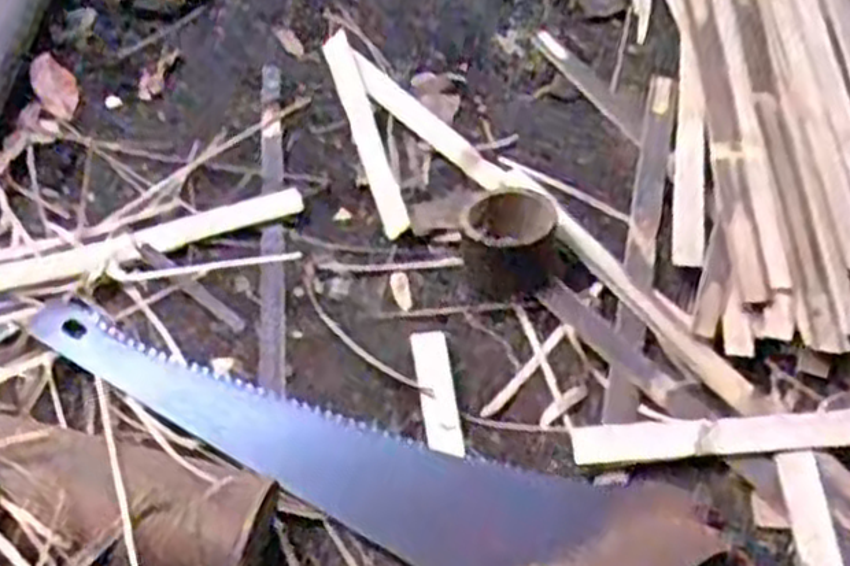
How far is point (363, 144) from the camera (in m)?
0.838
